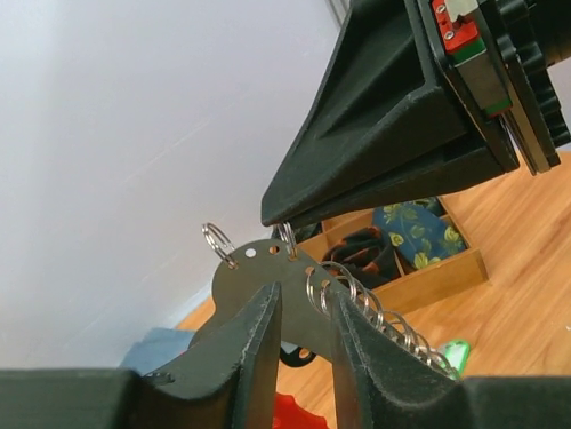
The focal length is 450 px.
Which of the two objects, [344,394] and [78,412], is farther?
[344,394]

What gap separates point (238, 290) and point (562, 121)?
0.425 ft

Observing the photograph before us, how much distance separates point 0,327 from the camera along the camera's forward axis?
64.4 centimetres

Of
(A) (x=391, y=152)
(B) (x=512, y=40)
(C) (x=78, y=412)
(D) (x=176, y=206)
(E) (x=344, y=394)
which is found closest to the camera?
(C) (x=78, y=412)

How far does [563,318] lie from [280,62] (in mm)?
618

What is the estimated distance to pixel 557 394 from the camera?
3.2cm

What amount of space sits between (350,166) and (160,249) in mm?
656

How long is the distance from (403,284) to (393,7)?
0.389m

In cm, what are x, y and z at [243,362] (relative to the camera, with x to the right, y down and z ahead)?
(-0.8, 2.8, 8.3)

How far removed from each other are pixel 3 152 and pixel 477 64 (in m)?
0.670

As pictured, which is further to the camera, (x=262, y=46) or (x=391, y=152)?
(x=262, y=46)

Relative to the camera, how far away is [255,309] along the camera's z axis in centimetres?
11.9

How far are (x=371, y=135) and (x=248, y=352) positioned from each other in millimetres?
72

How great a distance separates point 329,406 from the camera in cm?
46.4

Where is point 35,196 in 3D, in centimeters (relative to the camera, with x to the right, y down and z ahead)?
(-35.4, -2.5, 64.8)

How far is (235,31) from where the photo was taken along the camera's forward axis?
769 mm

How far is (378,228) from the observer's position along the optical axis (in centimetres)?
55.9

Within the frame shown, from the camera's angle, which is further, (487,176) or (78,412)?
(487,176)

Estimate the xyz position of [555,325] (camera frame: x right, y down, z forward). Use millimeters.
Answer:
(261, 107, 410)

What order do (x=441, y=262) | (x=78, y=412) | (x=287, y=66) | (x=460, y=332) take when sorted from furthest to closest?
1. (x=287, y=66)
2. (x=441, y=262)
3. (x=460, y=332)
4. (x=78, y=412)

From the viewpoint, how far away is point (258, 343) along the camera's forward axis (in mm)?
93

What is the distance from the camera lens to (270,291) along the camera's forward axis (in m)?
0.137

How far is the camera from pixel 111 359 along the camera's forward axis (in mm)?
730
